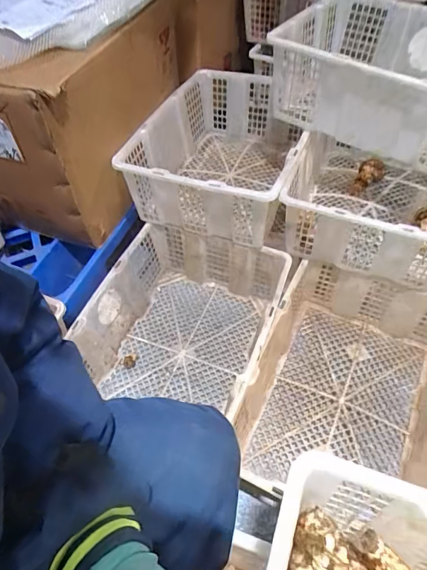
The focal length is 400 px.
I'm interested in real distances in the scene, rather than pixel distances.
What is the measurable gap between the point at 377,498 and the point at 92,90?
76.6 centimetres

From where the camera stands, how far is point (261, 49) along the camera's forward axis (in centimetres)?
100.5

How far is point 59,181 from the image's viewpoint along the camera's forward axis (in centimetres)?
74.0

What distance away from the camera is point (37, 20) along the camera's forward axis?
28.48 inches

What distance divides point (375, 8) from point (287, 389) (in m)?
0.813

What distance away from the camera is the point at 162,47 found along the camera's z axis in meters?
0.865

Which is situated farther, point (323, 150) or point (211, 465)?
point (323, 150)

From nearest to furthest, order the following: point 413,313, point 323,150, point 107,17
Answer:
1. point 107,17
2. point 413,313
3. point 323,150

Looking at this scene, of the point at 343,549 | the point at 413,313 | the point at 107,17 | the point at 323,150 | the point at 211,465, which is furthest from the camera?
the point at 323,150

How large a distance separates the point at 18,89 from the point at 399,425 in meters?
0.904

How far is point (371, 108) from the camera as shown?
714mm

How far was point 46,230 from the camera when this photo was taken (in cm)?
90.4

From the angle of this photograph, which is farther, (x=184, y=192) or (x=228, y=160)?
(x=228, y=160)

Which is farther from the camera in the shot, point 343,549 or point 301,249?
point 301,249

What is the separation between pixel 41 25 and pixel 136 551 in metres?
0.838

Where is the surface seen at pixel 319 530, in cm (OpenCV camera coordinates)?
(8.9, 20.4, 33.4)

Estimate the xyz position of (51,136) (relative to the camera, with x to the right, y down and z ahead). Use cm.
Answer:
(-27.2, -24.9, 67.4)

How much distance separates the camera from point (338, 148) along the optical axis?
97.3 cm

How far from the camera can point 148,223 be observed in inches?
35.65

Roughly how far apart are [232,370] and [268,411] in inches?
4.49

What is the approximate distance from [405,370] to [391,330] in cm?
9.8

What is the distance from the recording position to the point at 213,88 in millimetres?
1017

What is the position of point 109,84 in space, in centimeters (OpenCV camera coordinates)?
(-19.0, -36.6, 73.1)
